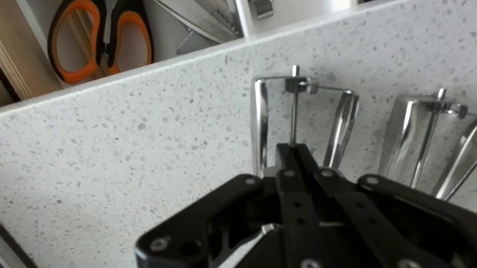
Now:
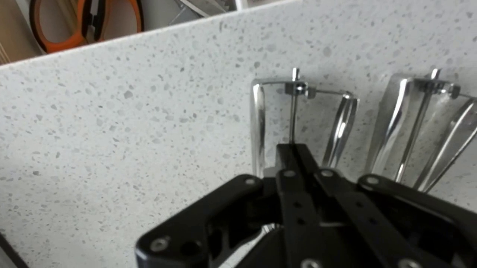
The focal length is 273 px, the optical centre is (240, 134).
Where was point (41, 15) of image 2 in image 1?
[58, 48]
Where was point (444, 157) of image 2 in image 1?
[456, 172]
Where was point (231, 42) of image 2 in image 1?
[238, 73]
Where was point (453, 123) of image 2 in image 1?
[464, 138]
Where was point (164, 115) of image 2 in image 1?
[176, 144]
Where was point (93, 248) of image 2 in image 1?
out of view
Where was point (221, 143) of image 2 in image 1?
[231, 167]
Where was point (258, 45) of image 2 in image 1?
[263, 74]
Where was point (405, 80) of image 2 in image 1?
[411, 102]
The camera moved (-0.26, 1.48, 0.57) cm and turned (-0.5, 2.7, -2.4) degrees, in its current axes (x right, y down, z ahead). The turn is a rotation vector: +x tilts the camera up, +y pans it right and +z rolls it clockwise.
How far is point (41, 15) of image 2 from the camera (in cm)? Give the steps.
In image 1: (58, 48)
Lens distortion: small
Without the rotation = (58, 48) rotated by (0.5, -2.7, 2.4) degrees = (42, 34)
Parallax in y = 34 - 15 = 19 px
Pixels from centre = 34 - 134 = -100 px
Depth = (focal length · move down - pixels from centre · move ahead) / parallax = (273 · 1.48 - (-100) · 0.57) / 19 = (404.04 - (-57)) / 19 = 461.04 / 19 = 24.3 cm
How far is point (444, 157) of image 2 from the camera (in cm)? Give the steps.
In image 1: (456, 172)
Lens distortion: small
Without the rotation = (456, 172) rotated by (0.5, -2.7, 2.4) degrees = (434, 177)
Parallax in y = 177 - 157 = 20 px
Pixels from centre = 177 - 134 = 43 px
Depth = (focal length · move down - pixels from centre · move ahead) / parallax = (273 · 1.48 - 43 · 0.57) / 20 = (404.04 - 24.51) / 20 = 379.53 / 20 = 19.0 cm
